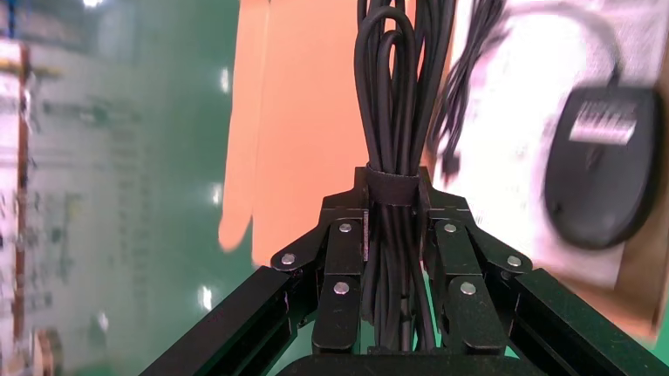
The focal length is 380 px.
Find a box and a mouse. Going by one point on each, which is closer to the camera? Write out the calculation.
Box: pixel (296, 140), depth ≈ 43.7 cm
Mouse: pixel (602, 161), depth ≈ 24.0 cm
Compare the depths: 24.0 < 43.7
Answer: mouse
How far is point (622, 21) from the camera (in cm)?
23.3
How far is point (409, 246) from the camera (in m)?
0.15
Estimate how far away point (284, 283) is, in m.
0.10
